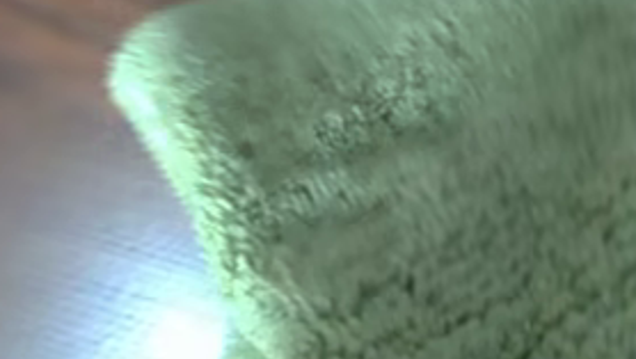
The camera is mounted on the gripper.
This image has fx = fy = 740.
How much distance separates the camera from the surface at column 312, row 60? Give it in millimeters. 197 millimeters
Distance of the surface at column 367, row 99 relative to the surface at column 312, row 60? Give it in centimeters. 1.8 centimeters
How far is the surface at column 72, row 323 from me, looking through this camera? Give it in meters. 0.225 meters
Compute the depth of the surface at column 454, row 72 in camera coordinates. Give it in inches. 7.5 inches
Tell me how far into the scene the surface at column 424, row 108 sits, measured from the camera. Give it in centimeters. 19.1 centimeters
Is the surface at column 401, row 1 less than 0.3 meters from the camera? yep
